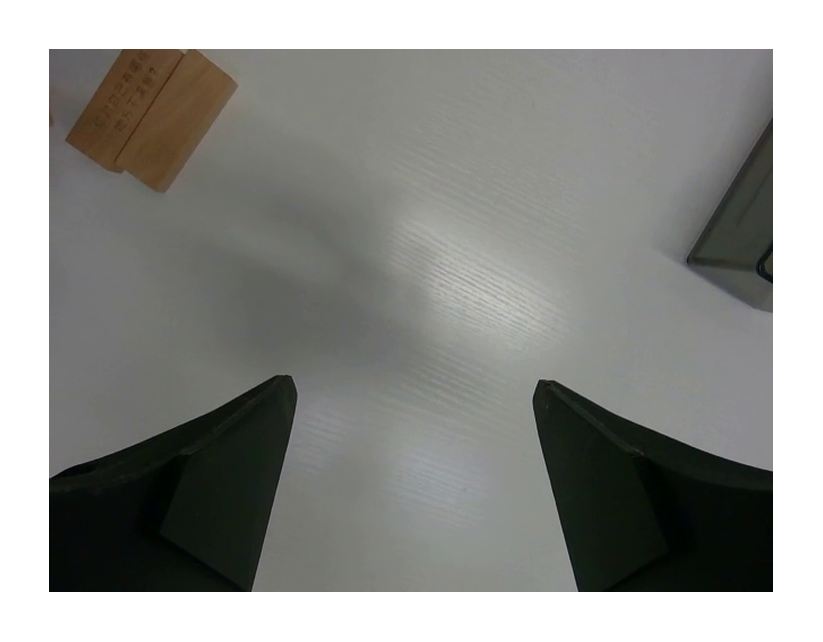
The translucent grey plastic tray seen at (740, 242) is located 24 cm from the end effector's fingertips.
